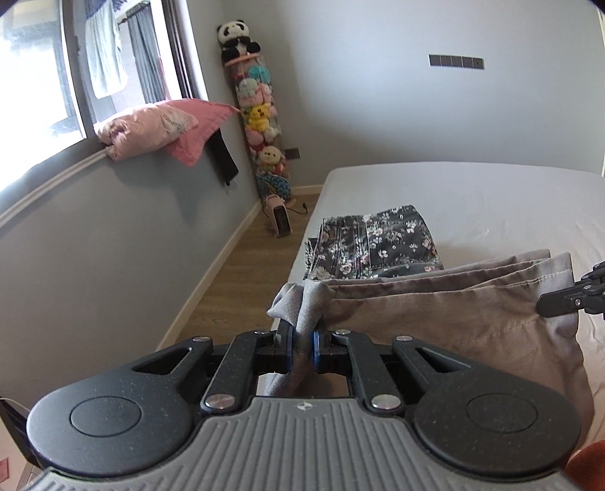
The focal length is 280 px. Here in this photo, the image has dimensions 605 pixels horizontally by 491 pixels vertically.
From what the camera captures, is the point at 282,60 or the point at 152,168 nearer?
the point at 152,168

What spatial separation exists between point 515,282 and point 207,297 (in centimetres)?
150.0

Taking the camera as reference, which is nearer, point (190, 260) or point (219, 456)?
point (219, 456)

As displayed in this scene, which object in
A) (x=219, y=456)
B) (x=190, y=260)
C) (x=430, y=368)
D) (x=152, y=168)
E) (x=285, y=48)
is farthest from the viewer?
(x=285, y=48)

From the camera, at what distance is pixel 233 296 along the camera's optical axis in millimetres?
1446

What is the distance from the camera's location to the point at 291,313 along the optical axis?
131 millimetres

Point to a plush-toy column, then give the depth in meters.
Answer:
[260, 113], 1.796 meters

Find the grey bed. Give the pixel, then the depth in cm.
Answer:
(472, 196), 92.2 cm

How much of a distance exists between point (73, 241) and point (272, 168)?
1556 mm

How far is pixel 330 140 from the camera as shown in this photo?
2.031 metres

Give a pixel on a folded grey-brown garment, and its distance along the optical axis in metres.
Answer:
(454,313), 0.146 metres

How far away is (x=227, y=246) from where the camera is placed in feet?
5.763

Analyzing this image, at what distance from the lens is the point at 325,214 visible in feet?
3.262

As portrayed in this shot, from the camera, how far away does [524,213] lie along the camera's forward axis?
0.771m

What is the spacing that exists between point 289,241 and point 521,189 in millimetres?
1359

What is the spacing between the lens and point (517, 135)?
157.4 cm

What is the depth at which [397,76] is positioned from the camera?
5.366 feet

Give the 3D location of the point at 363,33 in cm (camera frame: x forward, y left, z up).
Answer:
(150.5, -41.6, 153.1)

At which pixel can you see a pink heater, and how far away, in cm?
(281, 219), 180.9 cm

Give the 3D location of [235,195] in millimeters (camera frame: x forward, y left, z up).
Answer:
(1868, 471, 387)

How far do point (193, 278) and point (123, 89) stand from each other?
1.156 m

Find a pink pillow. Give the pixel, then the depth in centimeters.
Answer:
(151, 128), 93.3 centimeters
